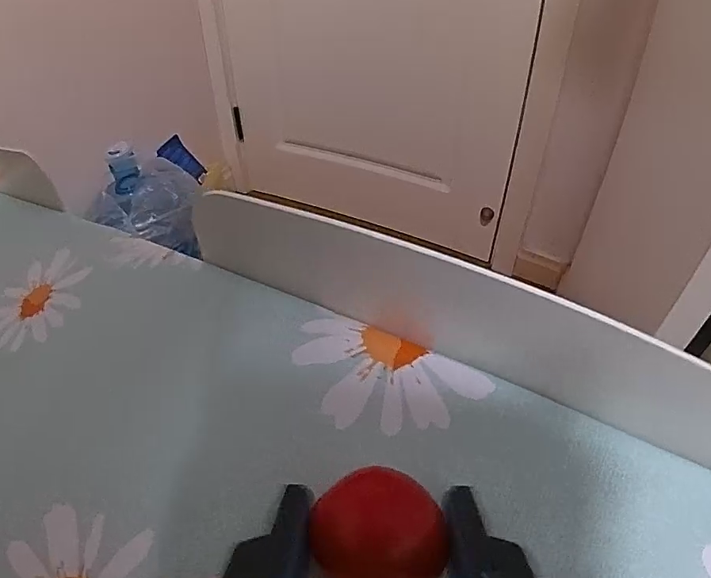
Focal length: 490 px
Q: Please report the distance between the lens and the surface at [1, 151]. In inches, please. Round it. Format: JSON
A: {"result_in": 8}
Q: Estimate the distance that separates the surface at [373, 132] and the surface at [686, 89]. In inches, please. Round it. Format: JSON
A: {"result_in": 36}
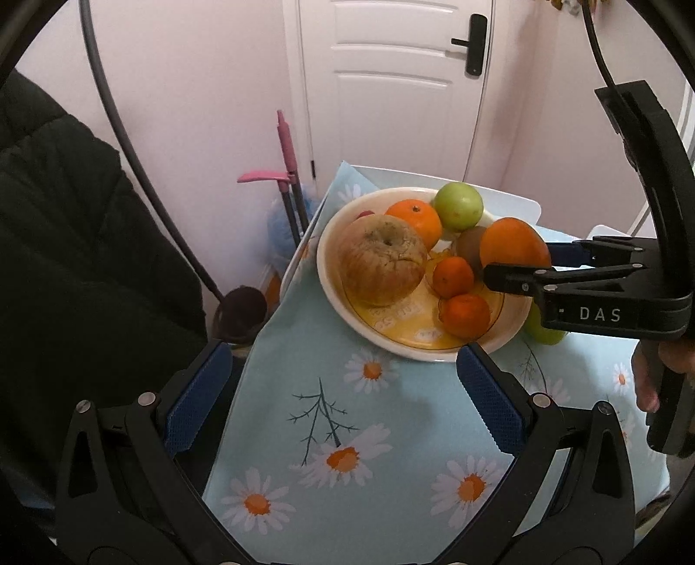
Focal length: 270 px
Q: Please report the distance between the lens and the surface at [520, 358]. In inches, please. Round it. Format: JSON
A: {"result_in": 7}
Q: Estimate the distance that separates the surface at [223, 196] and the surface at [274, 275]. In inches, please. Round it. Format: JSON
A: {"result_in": 18}
